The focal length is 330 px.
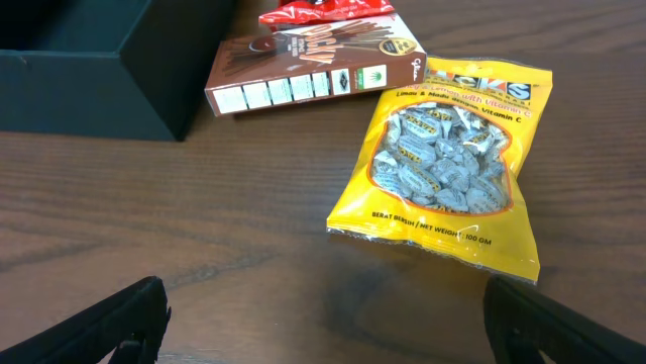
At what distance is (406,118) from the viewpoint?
208mm

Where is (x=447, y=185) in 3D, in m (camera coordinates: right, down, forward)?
(0.071, 0.003, 0.182)

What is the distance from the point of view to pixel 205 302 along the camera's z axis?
0.182m

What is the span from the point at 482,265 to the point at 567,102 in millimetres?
159

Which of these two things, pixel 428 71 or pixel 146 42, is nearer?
pixel 146 42

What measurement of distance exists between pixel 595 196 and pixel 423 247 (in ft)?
0.395

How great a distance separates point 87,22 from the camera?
1.050 ft

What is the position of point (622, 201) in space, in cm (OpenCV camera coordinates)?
(18.5, 1.3, 19.9)

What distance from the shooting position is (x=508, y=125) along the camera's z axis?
19.7 centimetres

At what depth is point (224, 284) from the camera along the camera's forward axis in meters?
0.187

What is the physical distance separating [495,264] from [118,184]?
240 millimetres

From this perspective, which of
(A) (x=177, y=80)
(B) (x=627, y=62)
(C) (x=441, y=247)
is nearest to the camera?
(C) (x=441, y=247)

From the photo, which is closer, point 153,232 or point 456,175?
point 456,175

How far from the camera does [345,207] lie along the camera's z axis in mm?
189

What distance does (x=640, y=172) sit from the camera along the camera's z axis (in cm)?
20.8

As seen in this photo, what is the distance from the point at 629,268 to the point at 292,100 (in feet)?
0.726

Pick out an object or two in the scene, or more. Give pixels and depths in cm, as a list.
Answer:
- brown biscuit-stick box (314, 62): 21.8 cm

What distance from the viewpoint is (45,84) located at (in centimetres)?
20.1
